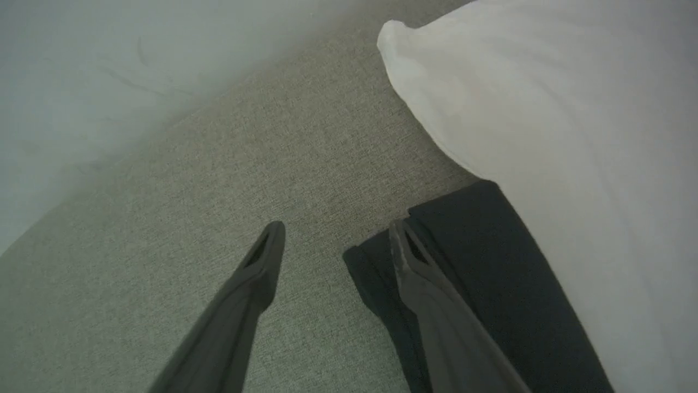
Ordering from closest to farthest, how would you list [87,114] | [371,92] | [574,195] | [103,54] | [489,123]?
1. [574,195]
2. [489,123]
3. [371,92]
4. [103,54]
5. [87,114]

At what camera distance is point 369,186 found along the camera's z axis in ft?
0.531

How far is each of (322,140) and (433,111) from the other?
0.073 meters

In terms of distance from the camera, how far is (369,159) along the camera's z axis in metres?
0.168

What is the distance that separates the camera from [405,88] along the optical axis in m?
0.177

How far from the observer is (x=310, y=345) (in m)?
0.142

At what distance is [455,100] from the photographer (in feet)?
0.531

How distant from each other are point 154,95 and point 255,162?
230mm

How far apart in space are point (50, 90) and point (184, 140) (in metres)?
0.194

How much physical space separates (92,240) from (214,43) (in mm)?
220

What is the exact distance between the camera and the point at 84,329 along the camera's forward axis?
0.185 meters

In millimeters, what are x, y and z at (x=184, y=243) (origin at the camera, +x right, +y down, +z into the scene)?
(-111, 37, 183)

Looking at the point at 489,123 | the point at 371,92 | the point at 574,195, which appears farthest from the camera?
the point at 371,92

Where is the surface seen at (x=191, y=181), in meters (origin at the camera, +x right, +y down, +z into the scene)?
(-0.116, -0.005, 0.200)

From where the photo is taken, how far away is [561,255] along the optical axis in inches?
5.02

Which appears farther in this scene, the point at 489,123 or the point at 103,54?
the point at 103,54

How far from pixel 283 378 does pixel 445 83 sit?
7.61 inches

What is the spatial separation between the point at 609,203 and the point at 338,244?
0.138 metres

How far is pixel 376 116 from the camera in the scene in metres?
0.177

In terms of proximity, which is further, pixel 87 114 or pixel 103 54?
pixel 87 114

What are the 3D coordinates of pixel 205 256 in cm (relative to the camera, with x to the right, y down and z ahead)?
(-9.2, 4.4, 17.5)

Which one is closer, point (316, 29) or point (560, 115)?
point (560, 115)

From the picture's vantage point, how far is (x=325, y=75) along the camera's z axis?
0.661 ft
